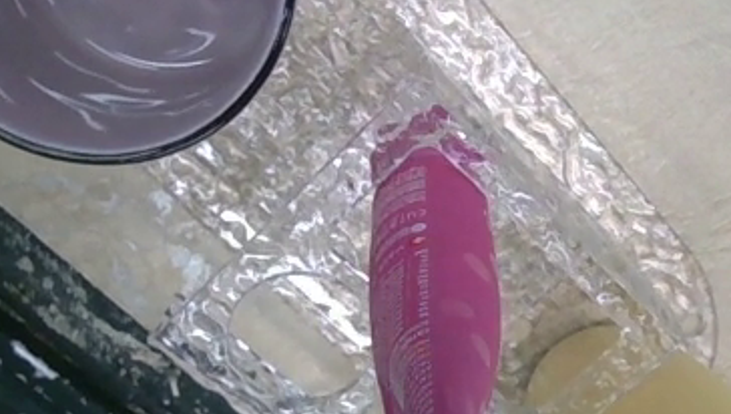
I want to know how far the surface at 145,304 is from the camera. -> 12.2 in
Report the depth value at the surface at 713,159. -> 11.6 in
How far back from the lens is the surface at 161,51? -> 10.5 in
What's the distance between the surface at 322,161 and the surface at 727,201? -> 5.7 in
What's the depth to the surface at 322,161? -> 11.5 in
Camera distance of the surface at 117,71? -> 10.0 in
